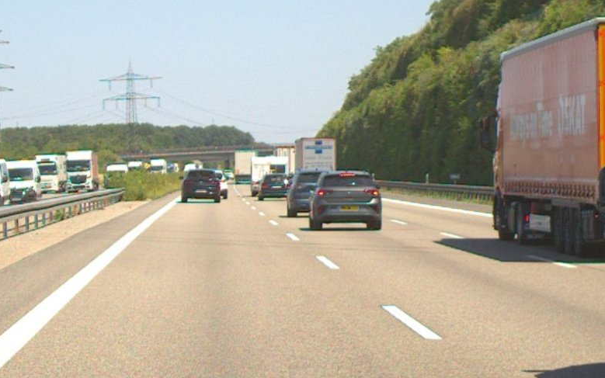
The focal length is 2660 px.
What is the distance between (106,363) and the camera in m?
20.8

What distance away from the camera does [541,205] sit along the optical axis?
182ft

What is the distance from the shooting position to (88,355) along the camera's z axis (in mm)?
21837

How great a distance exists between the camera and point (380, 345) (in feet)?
76.6

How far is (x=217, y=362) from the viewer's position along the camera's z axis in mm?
21030

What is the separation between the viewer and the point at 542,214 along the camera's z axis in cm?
5526

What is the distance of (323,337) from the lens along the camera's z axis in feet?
80.7

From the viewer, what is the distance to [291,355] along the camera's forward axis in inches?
872
